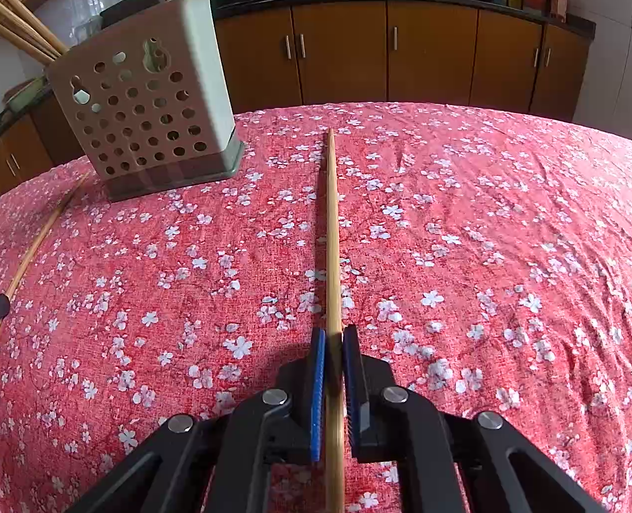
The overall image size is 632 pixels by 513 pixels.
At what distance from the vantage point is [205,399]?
11.7cm

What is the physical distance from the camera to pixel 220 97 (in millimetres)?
196

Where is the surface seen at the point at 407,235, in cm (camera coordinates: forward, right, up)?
(16.8, 5.1, 1.2)

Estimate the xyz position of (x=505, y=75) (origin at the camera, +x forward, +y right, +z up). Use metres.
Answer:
(1.060, 0.881, 0.870)

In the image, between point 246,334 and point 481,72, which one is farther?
point 481,72

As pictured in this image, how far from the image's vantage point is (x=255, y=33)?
976 mm

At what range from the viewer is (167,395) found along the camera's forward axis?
118 mm

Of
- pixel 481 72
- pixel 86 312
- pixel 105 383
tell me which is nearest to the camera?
pixel 105 383

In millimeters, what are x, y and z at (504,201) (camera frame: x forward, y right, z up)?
(181, 130, 39)

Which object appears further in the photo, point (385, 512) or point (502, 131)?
point (502, 131)

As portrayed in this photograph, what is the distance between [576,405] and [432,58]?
1.390 metres

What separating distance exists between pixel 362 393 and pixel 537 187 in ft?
0.716

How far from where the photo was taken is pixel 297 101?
123.2 centimetres

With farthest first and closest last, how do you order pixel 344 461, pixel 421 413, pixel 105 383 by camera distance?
pixel 105 383, pixel 344 461, pixel 421 413

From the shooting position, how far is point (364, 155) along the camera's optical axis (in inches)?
8.97

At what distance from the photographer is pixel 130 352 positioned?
0.134 m

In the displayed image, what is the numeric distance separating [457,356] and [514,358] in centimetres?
2.9

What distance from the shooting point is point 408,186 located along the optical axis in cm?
19.8

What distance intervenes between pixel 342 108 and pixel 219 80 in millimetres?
144

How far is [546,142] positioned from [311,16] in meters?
1.109

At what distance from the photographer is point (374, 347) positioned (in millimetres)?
127

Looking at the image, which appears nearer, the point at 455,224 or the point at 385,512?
the point at 385,512

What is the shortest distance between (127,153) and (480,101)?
152.0 cm
